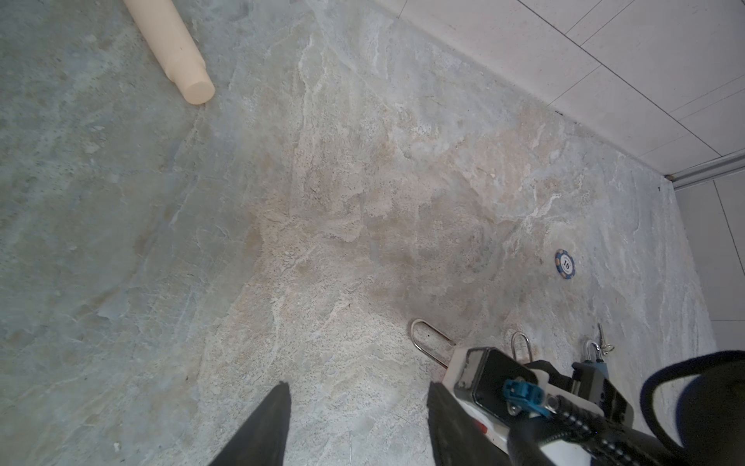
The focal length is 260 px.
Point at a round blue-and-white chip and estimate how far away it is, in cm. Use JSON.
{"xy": [566, 263], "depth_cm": 38.0}
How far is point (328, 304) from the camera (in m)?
0.231
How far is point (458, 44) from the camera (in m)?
0.414
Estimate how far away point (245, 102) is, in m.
0.243
